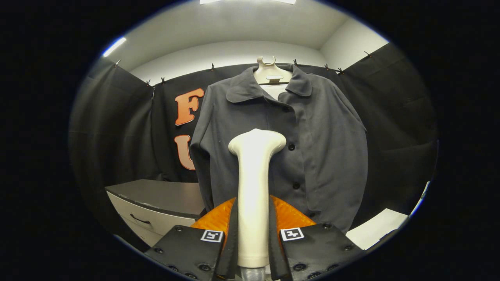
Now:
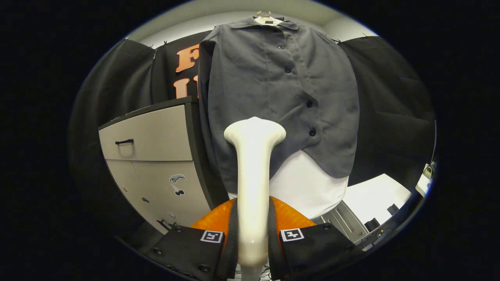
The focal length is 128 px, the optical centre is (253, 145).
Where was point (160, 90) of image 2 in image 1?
[161, 140]
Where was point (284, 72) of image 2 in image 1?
[294, 187]
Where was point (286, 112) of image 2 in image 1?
hidden
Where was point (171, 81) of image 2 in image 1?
[172, 134]
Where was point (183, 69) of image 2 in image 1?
[182, 122]
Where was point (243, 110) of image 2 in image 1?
hidden
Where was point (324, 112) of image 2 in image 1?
[327, 217]
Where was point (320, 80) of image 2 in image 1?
[330, 184]
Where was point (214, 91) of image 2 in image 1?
hidden
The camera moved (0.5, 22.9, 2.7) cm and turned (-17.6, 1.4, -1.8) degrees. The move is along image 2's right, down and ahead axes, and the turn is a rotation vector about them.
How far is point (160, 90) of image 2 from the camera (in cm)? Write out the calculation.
Same point in image 1: (161, 140)
Lens distortion: too large to triangulate
Estimated depth: about 83.5 cm
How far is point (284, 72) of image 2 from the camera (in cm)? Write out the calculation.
Same point in image 1: (294, 187)
Lens distortion: too large to triangulate
Estimated depth: about 25.7 cm
